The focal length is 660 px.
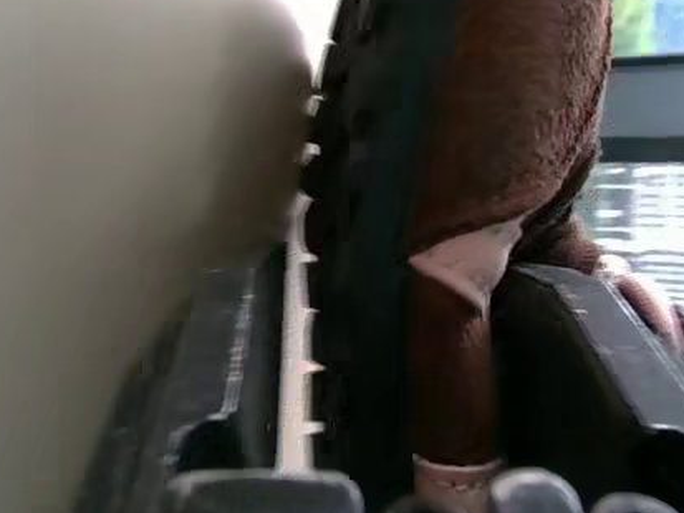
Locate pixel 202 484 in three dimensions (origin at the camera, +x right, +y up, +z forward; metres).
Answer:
(-0.012, -0.019, 0.055)

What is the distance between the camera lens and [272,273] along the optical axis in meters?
0.091

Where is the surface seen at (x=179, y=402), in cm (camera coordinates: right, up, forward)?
(-1.6, -1.4, 6.5)

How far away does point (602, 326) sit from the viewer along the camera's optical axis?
2.85 inches

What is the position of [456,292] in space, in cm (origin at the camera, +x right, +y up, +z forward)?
(1.3, -0.4, 7.7)

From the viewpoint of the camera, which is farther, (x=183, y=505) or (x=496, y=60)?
(x=496, y=60)

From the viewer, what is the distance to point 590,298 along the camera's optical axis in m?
0.078

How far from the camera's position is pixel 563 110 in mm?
77

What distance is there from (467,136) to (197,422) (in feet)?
0.140

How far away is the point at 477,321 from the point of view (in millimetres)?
78

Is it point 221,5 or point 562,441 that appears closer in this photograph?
point 562,441

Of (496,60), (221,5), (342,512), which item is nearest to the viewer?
(342,512)

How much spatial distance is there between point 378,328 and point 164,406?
26mm

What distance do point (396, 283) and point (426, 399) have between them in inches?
0.56

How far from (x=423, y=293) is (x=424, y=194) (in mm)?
12

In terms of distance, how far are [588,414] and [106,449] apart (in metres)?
0.050

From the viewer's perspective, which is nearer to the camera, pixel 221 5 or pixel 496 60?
pixel 496 60

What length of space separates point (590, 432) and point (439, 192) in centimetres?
3.0

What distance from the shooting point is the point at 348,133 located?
0.273 ft

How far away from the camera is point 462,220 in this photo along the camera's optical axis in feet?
0.249

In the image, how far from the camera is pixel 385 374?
79 millimetres

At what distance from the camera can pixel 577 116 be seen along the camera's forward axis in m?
0.080

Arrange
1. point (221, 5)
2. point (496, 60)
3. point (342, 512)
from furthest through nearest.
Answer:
1. point (221, 5)
2. point (496, 60)
3. point (342, 512)
